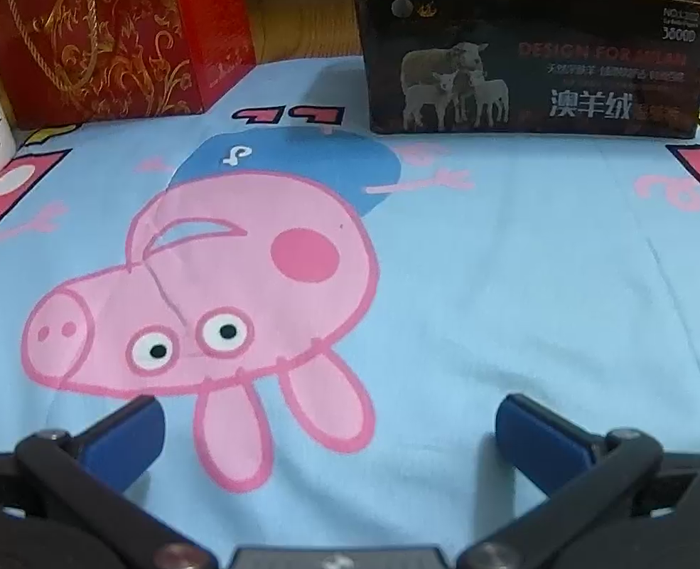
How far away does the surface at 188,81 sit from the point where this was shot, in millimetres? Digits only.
340
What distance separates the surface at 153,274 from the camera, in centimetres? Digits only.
22.4
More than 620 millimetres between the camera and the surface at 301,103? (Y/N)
N.
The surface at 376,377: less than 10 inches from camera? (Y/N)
Y.
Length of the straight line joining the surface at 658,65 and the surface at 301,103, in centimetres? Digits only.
22.6
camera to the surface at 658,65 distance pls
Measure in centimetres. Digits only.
23.7
